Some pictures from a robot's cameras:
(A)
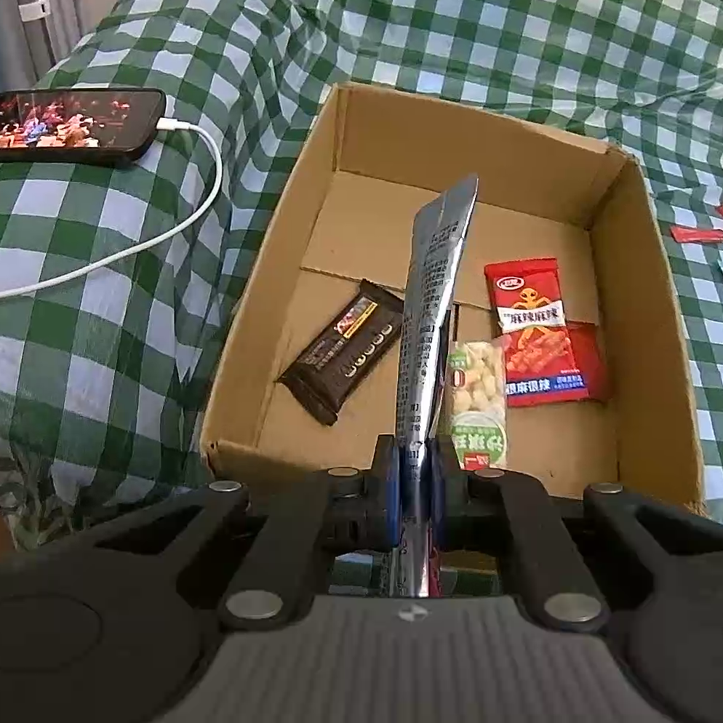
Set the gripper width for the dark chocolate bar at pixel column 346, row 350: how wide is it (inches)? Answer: approx. 1.8 inches
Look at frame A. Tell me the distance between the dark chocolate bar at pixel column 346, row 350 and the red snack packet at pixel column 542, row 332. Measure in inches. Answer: approx. 6.0 inches
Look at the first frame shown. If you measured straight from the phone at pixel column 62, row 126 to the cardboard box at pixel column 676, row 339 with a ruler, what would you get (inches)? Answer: approx. 17.4 inches
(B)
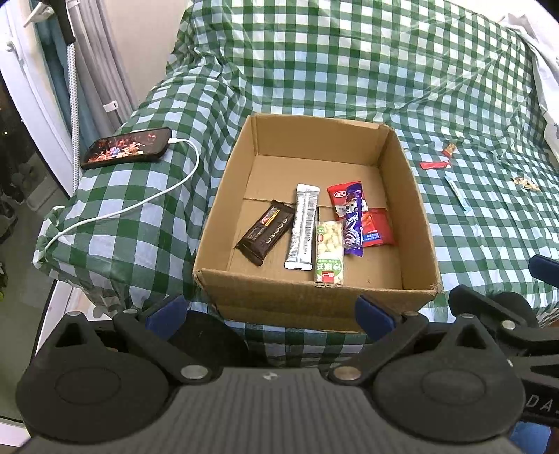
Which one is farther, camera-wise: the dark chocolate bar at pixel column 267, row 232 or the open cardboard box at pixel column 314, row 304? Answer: the dark chocolate bar
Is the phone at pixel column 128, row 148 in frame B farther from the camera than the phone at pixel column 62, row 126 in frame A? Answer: yes
